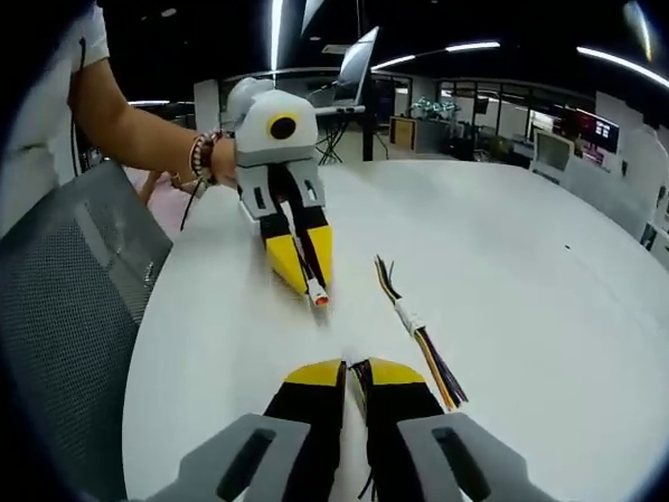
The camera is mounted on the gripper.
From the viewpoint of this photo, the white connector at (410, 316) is 0.17 meters away.
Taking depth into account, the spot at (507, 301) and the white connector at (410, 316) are 0.11 meters apart.
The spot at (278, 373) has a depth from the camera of 0.14 meters.
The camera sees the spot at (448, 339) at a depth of 0.16 meters.
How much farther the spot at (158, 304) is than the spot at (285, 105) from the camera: 0.03 meters.
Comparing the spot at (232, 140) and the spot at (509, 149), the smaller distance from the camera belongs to the spot at (232, 140).
